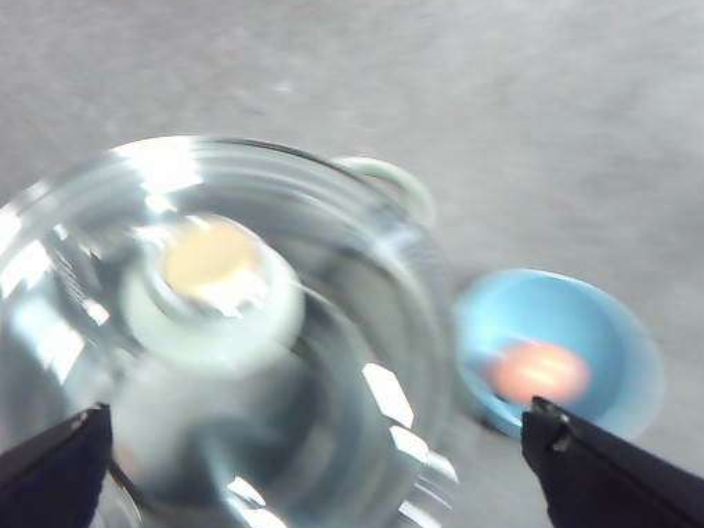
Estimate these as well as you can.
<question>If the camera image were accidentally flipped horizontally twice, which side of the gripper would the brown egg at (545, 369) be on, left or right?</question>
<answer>Right.</answer>
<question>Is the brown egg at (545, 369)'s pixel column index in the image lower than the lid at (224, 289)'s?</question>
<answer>No.</answer>
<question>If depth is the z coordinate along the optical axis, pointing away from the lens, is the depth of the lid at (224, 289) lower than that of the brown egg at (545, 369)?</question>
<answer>Yes.</answer>
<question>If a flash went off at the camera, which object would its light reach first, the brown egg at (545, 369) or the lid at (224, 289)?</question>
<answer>The lid.</answer>
